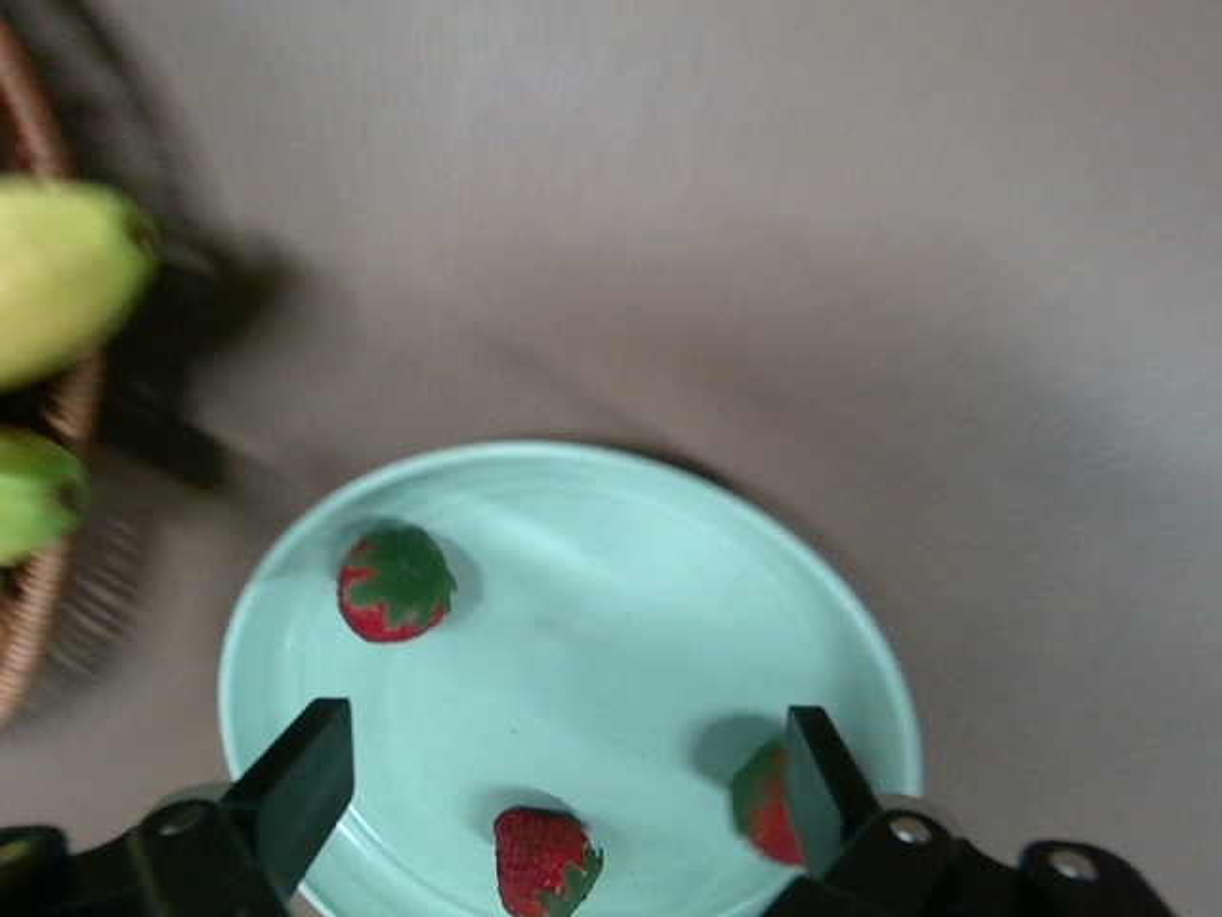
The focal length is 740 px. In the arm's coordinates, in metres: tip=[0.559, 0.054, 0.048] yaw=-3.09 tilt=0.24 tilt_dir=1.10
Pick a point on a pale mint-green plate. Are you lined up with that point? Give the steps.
Pale mint-green plate: pixel (631, 574)
Going straight down, the gripper lands at: (603, 626)
Offset right in the image ≈ 0.009 m
Offset up in the image ≈ 0.018 m
Image right, in the arm's axes = (cos(yaw), sin(yaw)) = (cos(-3.09), sin(-3.09)) = (-0.999, -0.052)
Image up, in the arm's axes = (-sin(yaw), cos(yaw)) = (0.052, -0.999)
Move = offset right × image right + offset up × image up = 0.009 × (-0.999, -0.052) + 0.018 × (0.052, -0.999) = (-0.008, -0.018) m
Goal = tip + move = (0.559, 0.054) + (-0.008, -0.018) = (0.551, 0.036) m
Length of the move = √((-0.008)² + (-0.018)²) = 0.01970 m
Lined up (within 0.02 m)? 0.01970 < 0.02, so yes
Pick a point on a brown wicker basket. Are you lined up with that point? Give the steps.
Brown wicker basket: pixel (39, 631)
Going straight down, the gripper lands at: (603, 626)
Offset right in the image ≈ -0.157 m
Offset up in the image ≈ 0.006 m
Image right, in the arm's axes = (cos(yaw), sin(yaw)) = (cos(-3.09), sin(-3.09)) = (-0.999, -0.052)
Image up, in the arm's axes = (-sin(yaw), cos(yaw)) = (0.052, -0.999)
Move = offset right × image right + offset up × image up = -0.157 × (-0.999, -0.052) + 0.006 × (0.052, -0.999) = (0.157, 0.002) m
Goal = tip + move = (0.559, 0.054) + (0.157, 0.002) = (0.716, 0.056) m
Length of the move = √(0.157² + 0.002²) = 0.157 m
Lined up (within 0.02 m)? 0.157 ≥ 0.02, so no
